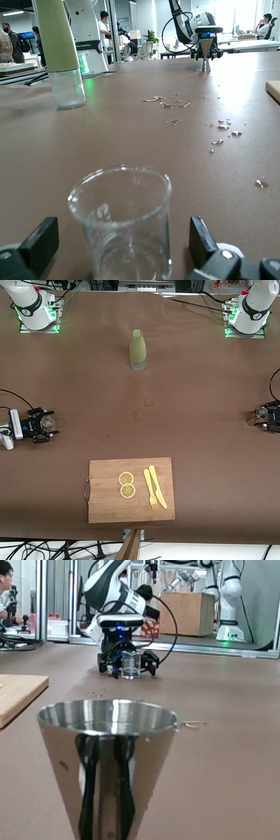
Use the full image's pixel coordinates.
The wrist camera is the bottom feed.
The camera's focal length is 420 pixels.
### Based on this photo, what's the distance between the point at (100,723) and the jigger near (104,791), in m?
0.039 m

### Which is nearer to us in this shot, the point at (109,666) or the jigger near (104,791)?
The jigger near (104,791)

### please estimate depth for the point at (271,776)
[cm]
41.8 cm

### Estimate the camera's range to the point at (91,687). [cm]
84.9 cm

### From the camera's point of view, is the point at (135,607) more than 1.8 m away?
No

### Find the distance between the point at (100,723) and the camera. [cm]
15.2 cm

